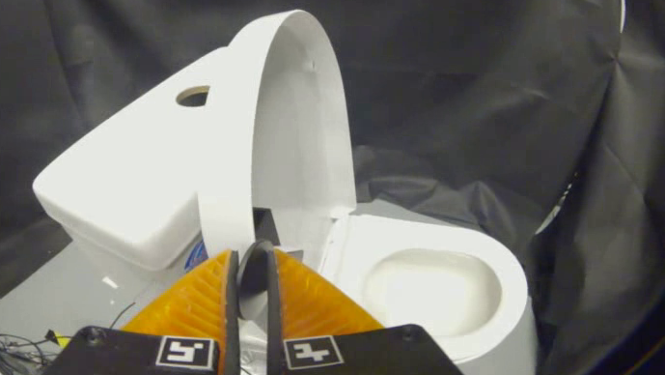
- Which one is deeper in the image, the open bowl @ <427, 291> or the surface at <100, 294>?
= surface at <100, 294>
- Find the depth of the surface at <369, 291>. Answer in mm. Digits only.
= 548
- What's the depth to the seat @ <431, 252> (mm)? Digits only.
= 584
- How far does the camera sit from the floor @ <55, 305> (mm)? Digits only.
= 667
- From the camera's point of view, which is nearer: the surface at <130, 256> or the surface at <359, 146>?
= surface at <130, 256>
- Judging from the image, how far is the floor @ <55, 305> from the open bowl @ <427, 291> (mm)? Digits only.
= 1121
- Which is nearest the camera out of the surface at <168, 319> and the surface at <425, 117>?
= surface at <168, 319>
